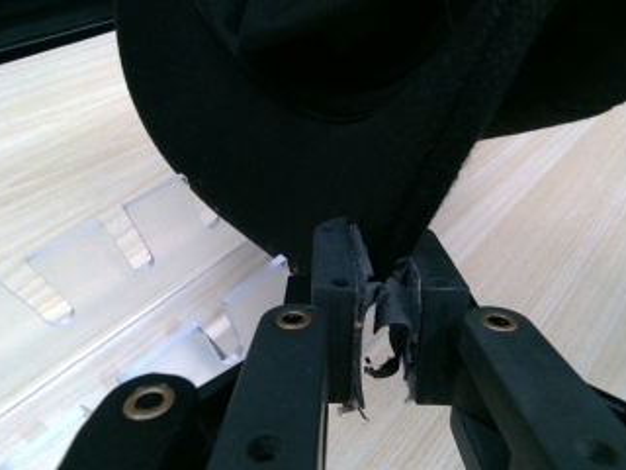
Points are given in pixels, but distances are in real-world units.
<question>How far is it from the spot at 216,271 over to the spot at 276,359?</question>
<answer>Around 17.6 centimetres</answer>
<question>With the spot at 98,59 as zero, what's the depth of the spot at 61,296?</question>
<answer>Around -22.1 centimetres</answer>
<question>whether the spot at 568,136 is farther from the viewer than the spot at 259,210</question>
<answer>Yes</answer>
